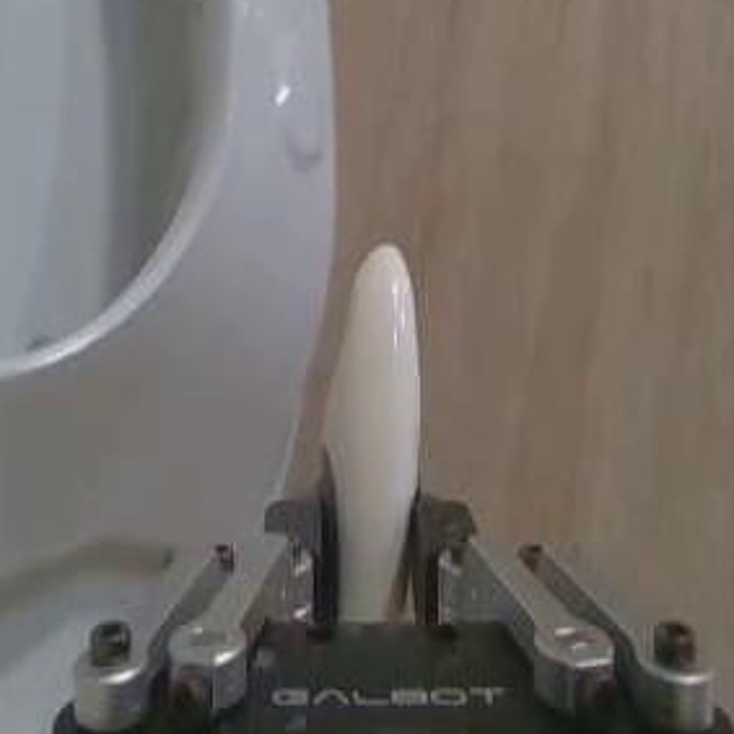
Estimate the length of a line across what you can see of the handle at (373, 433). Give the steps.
Physical size ≈ 2.2 cm
Edge pixels: (325, 433), (421, 433)
Apparent size = 421 - 325 = 96 px
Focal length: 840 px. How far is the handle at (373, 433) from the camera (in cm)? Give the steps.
Distance from the camera = focal length * physical size / apparent size = 840 * 2.2 / 96 = 19.3 cm
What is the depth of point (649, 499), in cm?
60.5
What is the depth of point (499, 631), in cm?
14.8
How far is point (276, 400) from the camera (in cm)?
39.2
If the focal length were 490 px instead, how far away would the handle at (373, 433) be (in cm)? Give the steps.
Distance from the camera = focal length * physical size / apparent size = 490 * 2.2 / 96 = 11.2 cm
